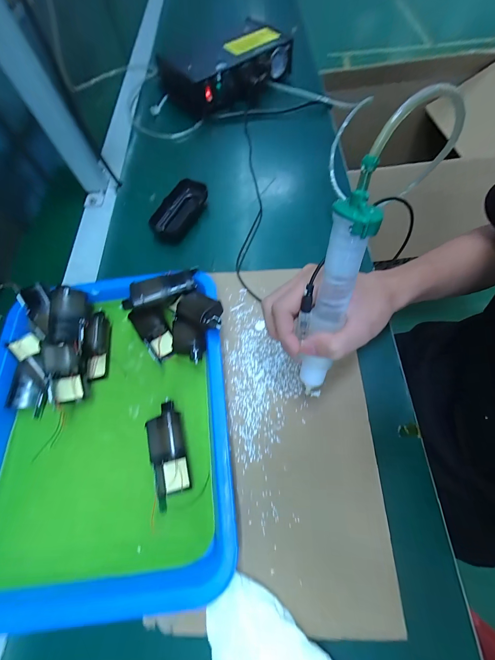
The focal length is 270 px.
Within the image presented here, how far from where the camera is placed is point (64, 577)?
0.241m

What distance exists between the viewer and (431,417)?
0.372 metres

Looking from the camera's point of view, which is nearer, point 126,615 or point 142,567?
point 126,615

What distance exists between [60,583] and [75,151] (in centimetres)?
53.8

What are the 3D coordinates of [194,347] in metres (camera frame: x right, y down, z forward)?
(-0.060, 0.020, 0.307)

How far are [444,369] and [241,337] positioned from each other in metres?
0.297

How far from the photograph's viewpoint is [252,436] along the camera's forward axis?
292mm

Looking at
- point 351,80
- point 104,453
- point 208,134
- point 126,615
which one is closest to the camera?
point 126,615

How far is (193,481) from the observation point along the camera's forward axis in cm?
27.0

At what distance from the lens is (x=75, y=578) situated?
24.1 cm

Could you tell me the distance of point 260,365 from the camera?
32.4cm

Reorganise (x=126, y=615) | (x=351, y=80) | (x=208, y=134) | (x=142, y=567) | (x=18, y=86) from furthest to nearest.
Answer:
(x=351, y=80) > (x=208, y=134) > (x=18, y=86) > (x=142, y=567) > (x=126, y=615)

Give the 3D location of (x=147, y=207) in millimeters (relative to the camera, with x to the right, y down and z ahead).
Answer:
(-174, -212, 470)

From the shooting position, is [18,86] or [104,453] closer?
[104,453]

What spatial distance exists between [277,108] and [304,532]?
69.1 centimetres

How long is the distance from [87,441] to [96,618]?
144mm

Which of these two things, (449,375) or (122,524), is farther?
(449,375)

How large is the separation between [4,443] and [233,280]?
12.72 inches

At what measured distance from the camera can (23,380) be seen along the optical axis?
30.2 cm

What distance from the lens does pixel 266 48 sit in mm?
533

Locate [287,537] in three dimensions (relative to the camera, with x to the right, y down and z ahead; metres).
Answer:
(0.038, 0.194, 0.253)

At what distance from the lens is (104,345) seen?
1.096 ft

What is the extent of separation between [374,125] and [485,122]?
0.448 metres
